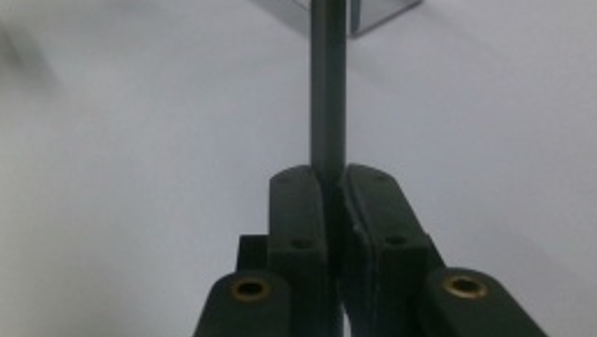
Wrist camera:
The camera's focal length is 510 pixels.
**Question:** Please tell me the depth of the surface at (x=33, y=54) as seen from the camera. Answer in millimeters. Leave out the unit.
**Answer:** 360

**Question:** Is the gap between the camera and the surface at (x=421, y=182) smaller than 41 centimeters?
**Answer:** yes

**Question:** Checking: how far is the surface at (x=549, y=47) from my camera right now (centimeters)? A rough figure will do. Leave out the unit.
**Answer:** 26

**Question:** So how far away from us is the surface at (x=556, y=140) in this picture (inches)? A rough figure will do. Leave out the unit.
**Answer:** 8

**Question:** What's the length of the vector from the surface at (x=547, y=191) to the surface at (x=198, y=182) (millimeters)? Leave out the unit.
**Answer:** 151

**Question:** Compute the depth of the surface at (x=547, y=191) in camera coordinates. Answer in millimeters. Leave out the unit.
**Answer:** 200

